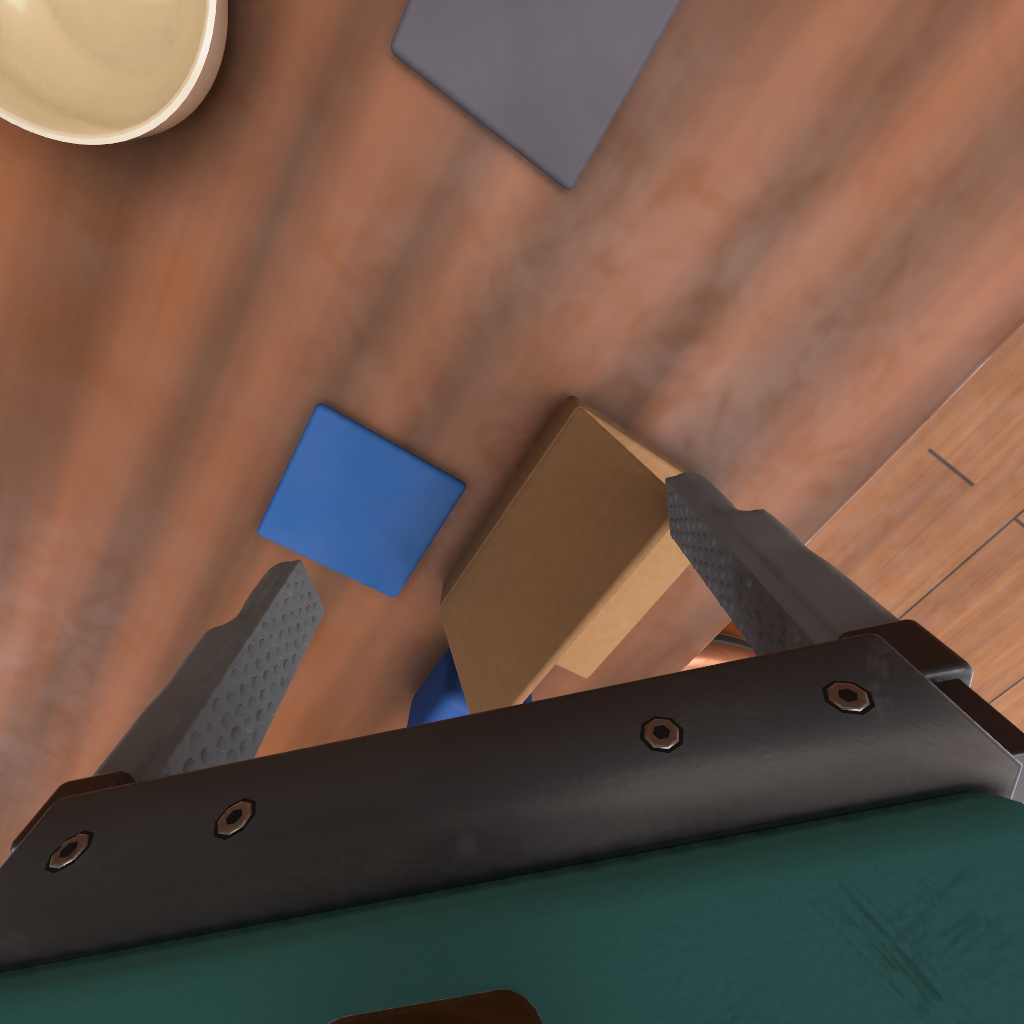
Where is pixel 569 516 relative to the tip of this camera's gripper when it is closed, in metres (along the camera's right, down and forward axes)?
(0.031, -0.009, 0.051)

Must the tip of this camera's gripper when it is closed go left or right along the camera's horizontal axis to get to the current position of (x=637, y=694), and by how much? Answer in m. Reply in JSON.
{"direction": "right", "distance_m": 0.023}

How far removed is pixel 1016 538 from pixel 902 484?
361 millimetres

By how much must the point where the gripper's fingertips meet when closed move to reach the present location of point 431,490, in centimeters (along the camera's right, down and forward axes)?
(-3.5, -2.2, 10.7)

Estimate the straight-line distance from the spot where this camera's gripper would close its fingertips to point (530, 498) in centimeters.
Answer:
8.0

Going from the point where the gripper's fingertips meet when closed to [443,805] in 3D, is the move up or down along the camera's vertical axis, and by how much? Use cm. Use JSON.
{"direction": "down", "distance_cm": 2.1}

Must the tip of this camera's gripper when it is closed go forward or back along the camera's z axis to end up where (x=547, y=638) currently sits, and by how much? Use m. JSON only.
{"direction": "forward", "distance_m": 0.040}

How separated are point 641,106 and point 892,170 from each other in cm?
11.2

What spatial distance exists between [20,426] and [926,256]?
43.6 centimetres

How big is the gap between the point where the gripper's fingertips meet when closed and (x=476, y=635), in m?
0.09

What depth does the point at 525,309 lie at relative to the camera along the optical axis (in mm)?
229

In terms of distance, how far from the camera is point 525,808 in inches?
2.03

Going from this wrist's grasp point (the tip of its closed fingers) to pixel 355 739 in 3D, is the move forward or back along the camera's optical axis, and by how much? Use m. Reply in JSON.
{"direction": "back", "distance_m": 0.087}

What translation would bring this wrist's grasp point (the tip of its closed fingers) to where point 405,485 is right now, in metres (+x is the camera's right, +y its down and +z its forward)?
(-0.048, -0.024, 0.106)

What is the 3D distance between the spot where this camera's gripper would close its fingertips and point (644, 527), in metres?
0.06

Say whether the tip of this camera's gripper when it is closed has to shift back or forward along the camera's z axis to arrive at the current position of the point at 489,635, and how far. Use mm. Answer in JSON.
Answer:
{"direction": "forward", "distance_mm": 70}

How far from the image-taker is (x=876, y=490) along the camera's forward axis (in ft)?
3.66

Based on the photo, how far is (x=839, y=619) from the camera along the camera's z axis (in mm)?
81

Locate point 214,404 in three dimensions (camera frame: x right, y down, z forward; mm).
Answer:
(-145, -52, 242)

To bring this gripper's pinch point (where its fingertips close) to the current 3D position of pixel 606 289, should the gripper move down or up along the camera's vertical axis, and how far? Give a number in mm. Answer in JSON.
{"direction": "up", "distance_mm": 112}
